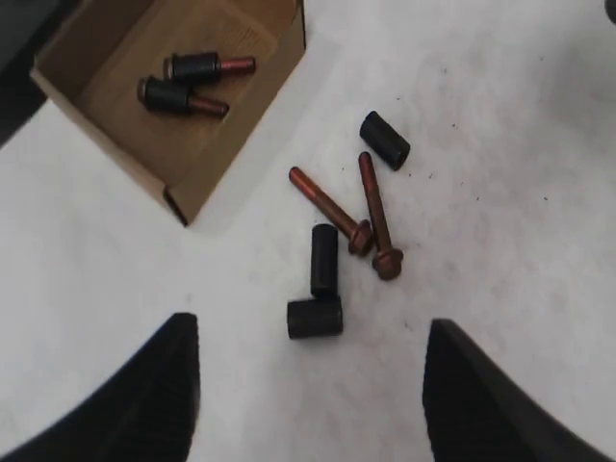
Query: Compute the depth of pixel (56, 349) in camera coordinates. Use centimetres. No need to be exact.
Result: 28 cm.
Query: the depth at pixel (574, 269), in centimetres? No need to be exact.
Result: 26 cm.
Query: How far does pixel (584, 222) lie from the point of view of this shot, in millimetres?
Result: 265 mm.
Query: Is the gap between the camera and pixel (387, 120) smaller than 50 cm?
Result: Yes.
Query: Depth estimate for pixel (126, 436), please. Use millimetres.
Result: 75 mm.
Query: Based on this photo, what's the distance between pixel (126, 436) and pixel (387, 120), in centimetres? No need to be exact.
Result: 26 cm.
